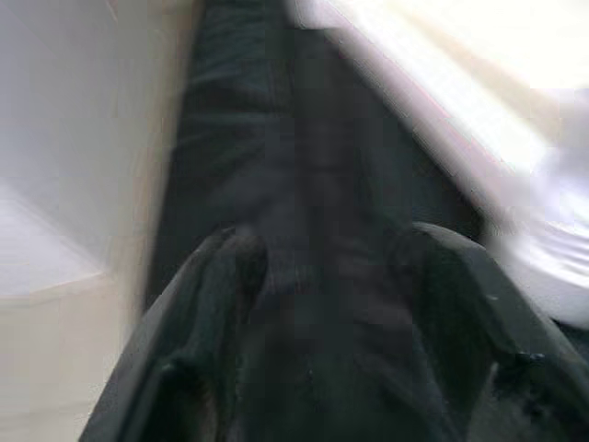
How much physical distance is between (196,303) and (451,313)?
47mm

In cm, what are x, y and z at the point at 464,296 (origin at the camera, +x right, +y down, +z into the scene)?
(3.0, 1.3, 6.7)

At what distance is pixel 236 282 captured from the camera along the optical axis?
0.073 m

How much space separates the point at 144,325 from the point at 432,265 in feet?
0.191

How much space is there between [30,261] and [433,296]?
101.1 cm

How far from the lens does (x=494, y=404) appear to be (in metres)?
0.062

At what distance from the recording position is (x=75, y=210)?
84.2 cm

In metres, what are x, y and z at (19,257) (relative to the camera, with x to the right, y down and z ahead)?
(-0.638, 0.079, 0.844)

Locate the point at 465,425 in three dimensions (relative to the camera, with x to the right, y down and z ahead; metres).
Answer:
(0.030, 0.036, 0.067)

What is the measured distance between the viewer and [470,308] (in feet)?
0.213

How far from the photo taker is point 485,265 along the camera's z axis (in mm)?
70

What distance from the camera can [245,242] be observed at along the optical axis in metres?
0.086

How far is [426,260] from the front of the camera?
0.083 metres

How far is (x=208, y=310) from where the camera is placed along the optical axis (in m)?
0.066

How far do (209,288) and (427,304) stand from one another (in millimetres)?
47

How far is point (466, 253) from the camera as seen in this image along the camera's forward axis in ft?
0.239

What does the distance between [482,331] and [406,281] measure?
0.107ft
